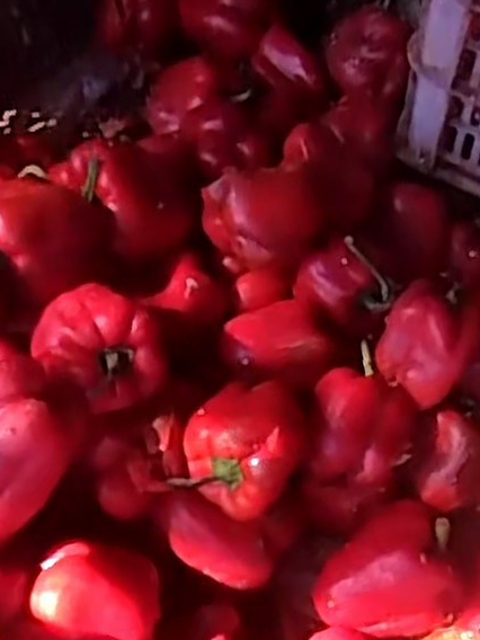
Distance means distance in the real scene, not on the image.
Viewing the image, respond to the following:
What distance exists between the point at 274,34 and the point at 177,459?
0.47 metres

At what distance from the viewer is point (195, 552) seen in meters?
0.59

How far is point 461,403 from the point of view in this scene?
0.65 m

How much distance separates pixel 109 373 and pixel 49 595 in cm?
13.6

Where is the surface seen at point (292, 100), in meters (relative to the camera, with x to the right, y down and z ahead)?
(0.050, -0.200, 0.826)

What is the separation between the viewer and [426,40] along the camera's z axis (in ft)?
2.22

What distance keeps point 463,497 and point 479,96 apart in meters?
0.31

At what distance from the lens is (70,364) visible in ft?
1.85

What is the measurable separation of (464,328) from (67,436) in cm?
27.2

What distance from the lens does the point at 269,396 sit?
0.59m

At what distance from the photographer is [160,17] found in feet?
3.02

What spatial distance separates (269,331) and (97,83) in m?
0.44

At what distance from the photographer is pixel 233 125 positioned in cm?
73.3

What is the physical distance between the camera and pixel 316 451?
59.6 cm

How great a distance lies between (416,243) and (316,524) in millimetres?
228

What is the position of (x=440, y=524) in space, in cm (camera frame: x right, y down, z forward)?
(13.5, 13.9, 58.3)

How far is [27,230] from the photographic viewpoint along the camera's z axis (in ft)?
1.97

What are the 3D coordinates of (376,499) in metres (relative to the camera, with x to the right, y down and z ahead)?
(0.100, 0.131, 0.633)
